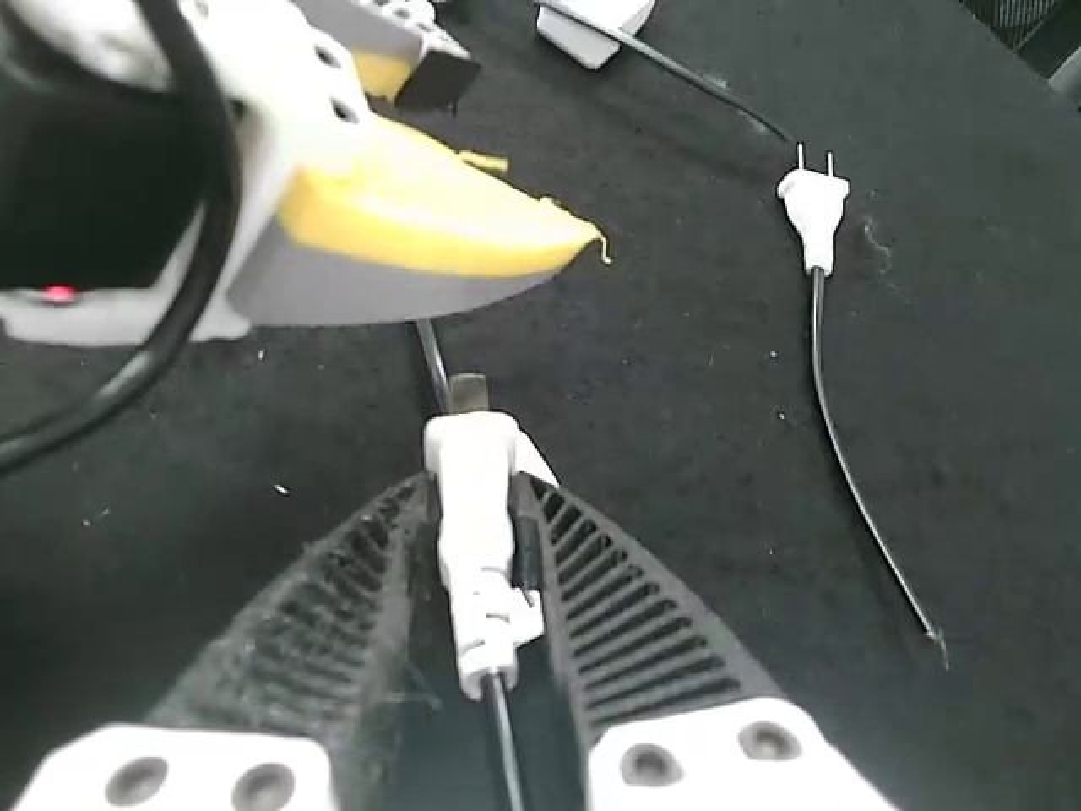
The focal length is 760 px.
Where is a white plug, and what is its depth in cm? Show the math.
Location: (813, 195)
Opposite edges: (786, 204), (842, 216)
Span in pixels = √((842 - 786)² + (216 - 204)²) = 57 px
True span ≈ 2.1 cm
Distance = focal length × true span / span in pixels = 760 × 2.1 / 57 = 28.0 cm
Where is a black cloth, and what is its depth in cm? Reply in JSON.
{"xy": [651, 370], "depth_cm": 24.4}
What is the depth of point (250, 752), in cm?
7.3
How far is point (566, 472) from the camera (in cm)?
22.2
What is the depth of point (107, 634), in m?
0.176
